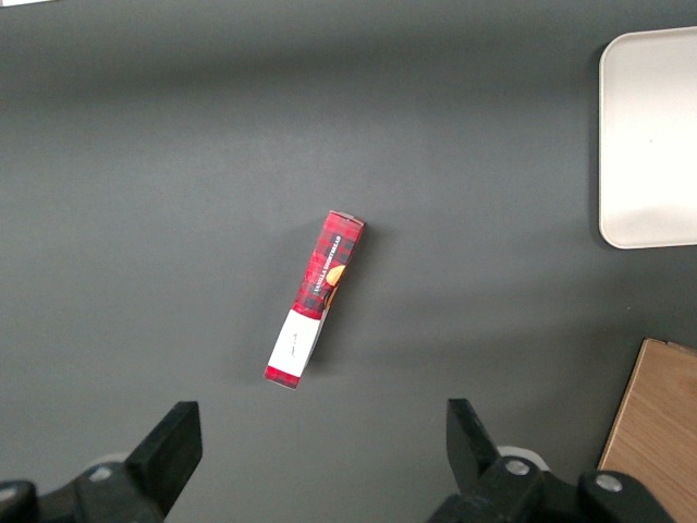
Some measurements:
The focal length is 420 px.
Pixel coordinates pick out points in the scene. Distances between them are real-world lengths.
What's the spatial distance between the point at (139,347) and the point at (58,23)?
A string stretched from the point at (139,347) to the point at (58,23) would measure 425 mm.

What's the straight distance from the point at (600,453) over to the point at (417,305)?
The distance separating the point at (600,453) and the point at (417,305) is roughly 336 mm.

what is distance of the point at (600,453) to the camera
From the look of it, the point at (600,453) is 587 mm from the camera.

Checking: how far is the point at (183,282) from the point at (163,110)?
From the point at (183,282) to the point at (163,110) it is 224 mm.

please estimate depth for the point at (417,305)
The z-distance from the camera to the point at (417,305) is 560 mm.

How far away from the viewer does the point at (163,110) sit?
The photo places the point at (163,110) at a depth of 539 mm.

